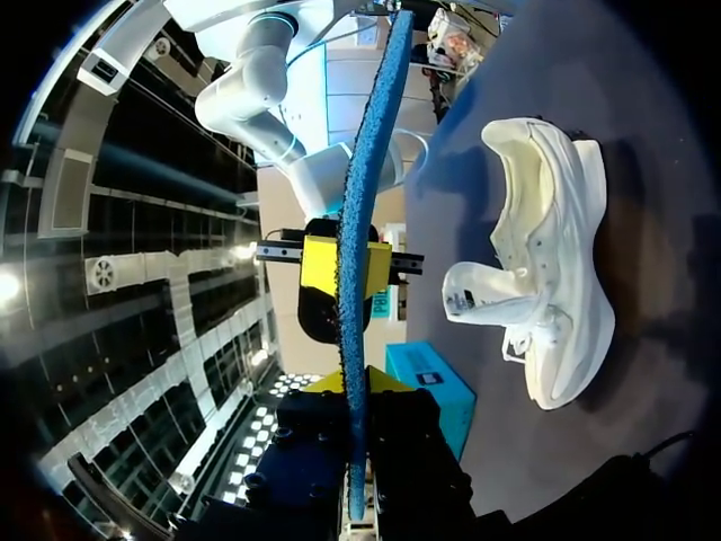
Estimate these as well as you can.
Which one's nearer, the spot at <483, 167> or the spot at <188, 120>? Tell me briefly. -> the spot at <483, 167>
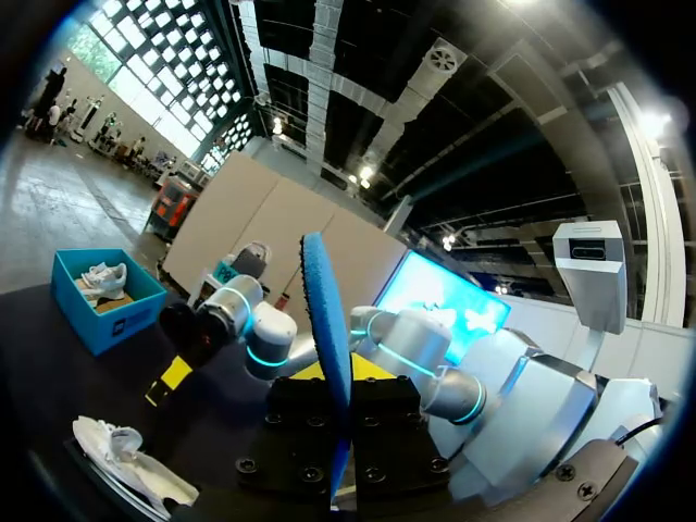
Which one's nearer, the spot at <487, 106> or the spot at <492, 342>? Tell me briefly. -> the spot at <492, 342>
